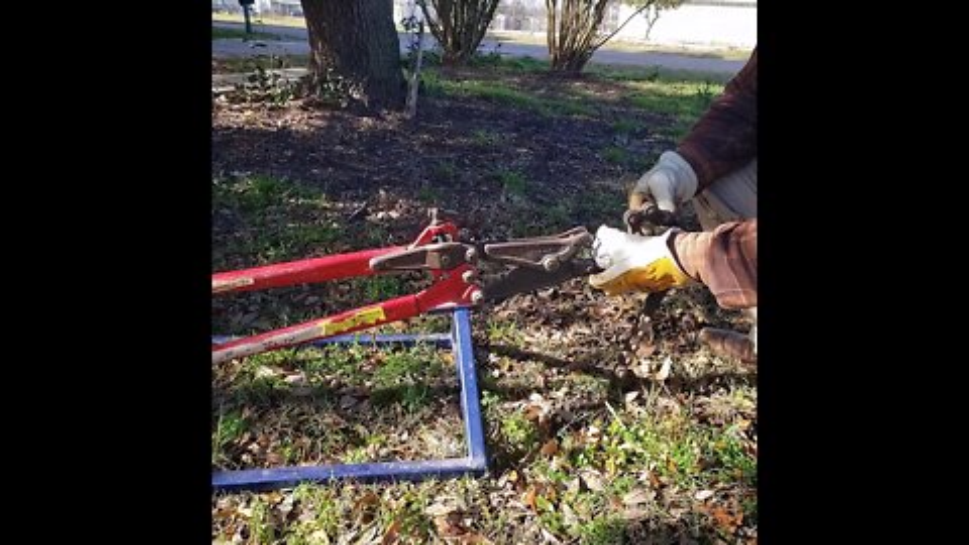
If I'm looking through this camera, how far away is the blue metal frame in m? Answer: 1.7
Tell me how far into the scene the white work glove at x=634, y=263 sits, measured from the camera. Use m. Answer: 1.6
